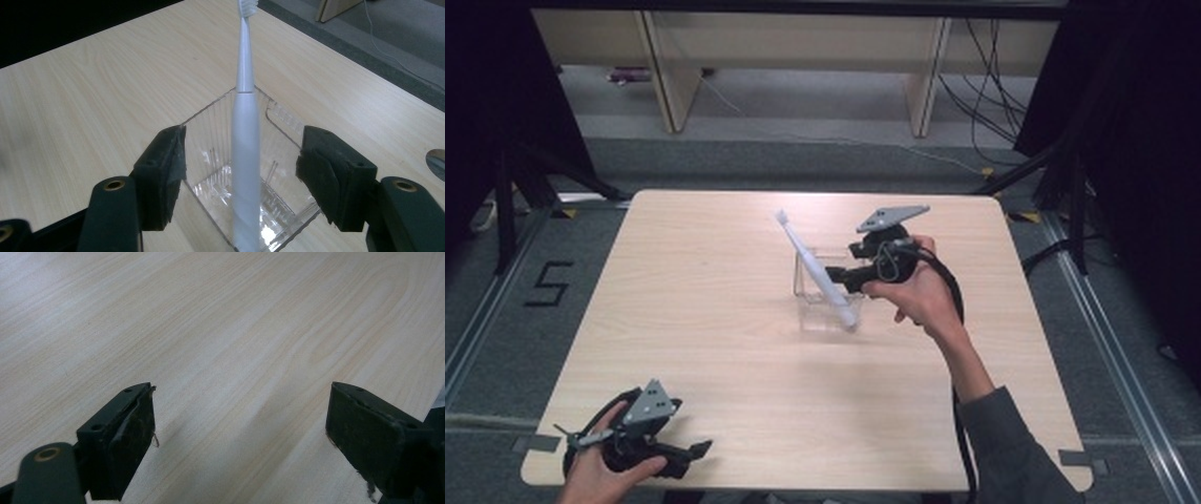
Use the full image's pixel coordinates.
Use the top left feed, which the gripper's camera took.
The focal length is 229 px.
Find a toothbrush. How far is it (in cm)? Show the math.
Position in the image: (243, 105)
Edge pixels: (232, 126), (258, 126)
Size in pixels = 258 - 232 = 26 px
Real size ≈ 2.1 cm
Distance from the camera = focal length × real size / size in pixels = 229 × 2.1 / 26 = 18.5 cm
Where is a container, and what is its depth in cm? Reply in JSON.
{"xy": [210, 137], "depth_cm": 21.5}
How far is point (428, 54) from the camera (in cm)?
132.9
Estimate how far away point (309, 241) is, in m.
0.227
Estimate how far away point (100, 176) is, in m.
0.271
